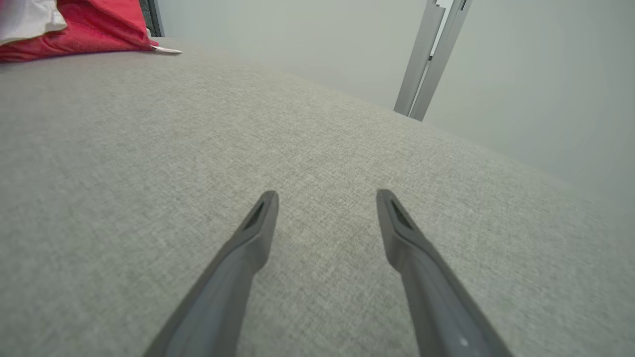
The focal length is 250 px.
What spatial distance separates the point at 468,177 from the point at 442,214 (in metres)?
0.056

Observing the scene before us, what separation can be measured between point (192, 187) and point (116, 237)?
40 millimetres

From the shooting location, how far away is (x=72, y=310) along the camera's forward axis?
8.3cm

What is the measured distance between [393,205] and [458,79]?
20.49 inches

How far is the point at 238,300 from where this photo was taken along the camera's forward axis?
72mm

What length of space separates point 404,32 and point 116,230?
0.588 m

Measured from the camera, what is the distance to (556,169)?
46.3cm

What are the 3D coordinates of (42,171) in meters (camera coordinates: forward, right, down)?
(0.133, -0.157, -0.004)

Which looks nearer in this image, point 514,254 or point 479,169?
point 514,254

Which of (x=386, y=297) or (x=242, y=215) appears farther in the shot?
(x=242, y=215)

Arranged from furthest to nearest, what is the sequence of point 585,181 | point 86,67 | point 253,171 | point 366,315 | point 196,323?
point 585,181
point 86,67
point 253,171
point 366,315
point 196,323

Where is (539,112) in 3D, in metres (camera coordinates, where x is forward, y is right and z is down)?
(0.440, 0.413, -0.122)

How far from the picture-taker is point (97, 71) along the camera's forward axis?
0.257m

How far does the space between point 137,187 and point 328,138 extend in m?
0.127

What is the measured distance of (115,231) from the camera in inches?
4.25

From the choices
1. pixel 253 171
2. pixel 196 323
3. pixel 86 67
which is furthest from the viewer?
pixel 86 67

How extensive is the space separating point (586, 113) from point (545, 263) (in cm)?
47.3

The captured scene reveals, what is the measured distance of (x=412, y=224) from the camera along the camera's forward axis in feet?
0.282

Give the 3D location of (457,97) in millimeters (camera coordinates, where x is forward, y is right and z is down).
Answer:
(509, 295, -170)

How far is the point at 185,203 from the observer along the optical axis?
0.124m

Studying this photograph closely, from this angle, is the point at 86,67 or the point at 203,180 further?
the point at 86,67

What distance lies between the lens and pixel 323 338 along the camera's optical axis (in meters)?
0.085

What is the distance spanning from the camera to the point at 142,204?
121mm
